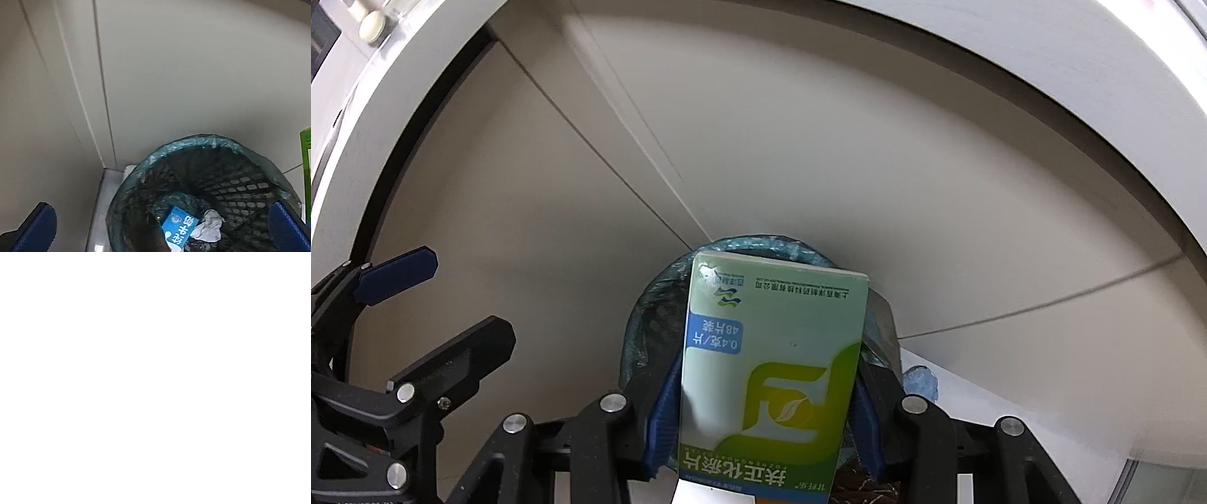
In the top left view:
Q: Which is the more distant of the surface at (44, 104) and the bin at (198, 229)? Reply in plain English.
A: That would be the bin at (198, 229).
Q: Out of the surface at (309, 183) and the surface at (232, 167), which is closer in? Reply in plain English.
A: The surface at (309, 183) is closest.
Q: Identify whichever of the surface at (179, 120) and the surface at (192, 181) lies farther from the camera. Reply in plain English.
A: That's the surface at (192, 181).
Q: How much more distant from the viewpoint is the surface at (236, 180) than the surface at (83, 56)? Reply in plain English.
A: Roughly 15.3 cm.
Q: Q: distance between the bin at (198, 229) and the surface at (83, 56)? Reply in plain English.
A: The distance is about 43.9 cm.
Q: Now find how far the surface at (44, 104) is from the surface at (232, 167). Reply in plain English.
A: Roughly 31.1 cm in a straight line.
